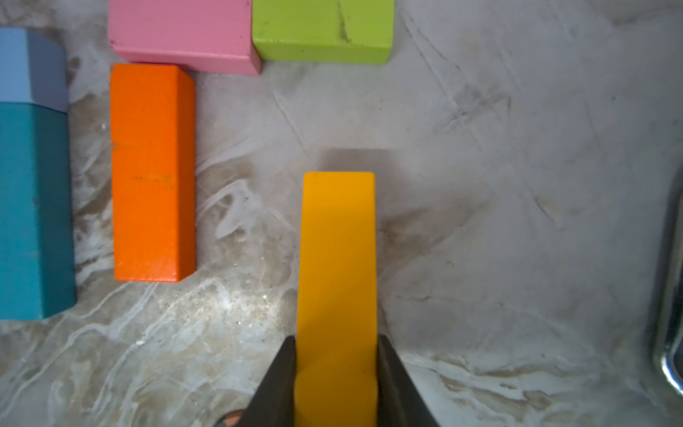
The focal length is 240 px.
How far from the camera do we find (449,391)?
0.13m

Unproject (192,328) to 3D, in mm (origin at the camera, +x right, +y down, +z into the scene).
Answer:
(-75, 56, 124)

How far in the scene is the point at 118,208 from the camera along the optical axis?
105mm

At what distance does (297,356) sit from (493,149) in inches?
4.94

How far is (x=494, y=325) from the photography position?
12.6 cm

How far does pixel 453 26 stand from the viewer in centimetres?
11.6

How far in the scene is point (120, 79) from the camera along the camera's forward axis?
10.2cm

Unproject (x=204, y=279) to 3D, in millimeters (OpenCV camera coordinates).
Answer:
(-68, 32, 123)

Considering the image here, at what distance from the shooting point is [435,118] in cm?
11.9

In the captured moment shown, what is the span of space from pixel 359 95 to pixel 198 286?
0.397 ft

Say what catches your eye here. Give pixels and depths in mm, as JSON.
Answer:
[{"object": "yellow-orange block", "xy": [338, 251], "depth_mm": 91}]

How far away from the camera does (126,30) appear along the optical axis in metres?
0.10

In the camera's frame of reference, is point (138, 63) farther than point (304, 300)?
Yes

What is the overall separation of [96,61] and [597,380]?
11.67 inches

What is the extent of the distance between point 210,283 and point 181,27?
0.11 m

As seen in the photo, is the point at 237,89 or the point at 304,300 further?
the point at 237,89

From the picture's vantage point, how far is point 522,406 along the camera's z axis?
0.422 ft
